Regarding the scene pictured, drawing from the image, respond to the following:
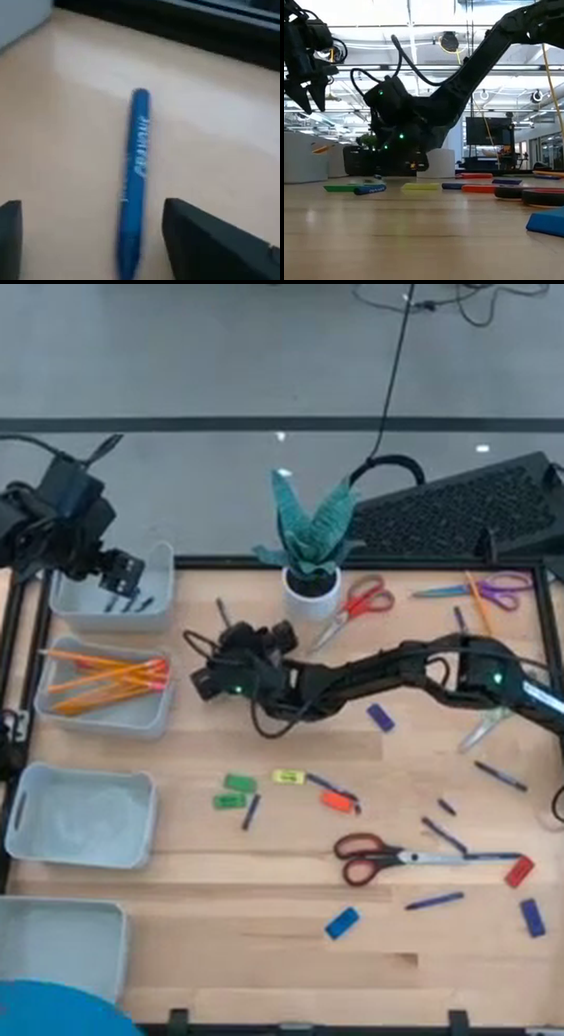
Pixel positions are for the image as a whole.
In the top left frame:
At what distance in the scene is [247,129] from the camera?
16.9 centimetres

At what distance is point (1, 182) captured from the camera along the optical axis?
0.409 ft

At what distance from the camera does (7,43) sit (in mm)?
187

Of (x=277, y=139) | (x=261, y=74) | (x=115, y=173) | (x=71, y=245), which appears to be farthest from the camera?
(x=261, y=74)

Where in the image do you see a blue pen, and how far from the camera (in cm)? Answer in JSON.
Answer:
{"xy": [132, 184], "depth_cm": 12.5}

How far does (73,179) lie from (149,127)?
1.72 inches

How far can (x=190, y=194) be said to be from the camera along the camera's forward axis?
0.137 metres

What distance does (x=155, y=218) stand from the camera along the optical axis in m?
0.126

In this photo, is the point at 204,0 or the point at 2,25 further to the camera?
the point at 204,0

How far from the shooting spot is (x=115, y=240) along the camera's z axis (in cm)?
11.6

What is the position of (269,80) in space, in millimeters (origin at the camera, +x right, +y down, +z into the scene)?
(62, -29, 202)

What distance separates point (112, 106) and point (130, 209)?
0.207ft

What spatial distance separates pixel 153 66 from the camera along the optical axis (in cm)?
19.7

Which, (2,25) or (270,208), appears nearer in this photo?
(270,208)

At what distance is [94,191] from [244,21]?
12.2cm

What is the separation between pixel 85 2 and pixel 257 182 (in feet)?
0.472

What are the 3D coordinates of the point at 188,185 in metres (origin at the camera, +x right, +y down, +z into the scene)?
(0.016, 0.016, 0.140)

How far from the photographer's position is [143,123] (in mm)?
149
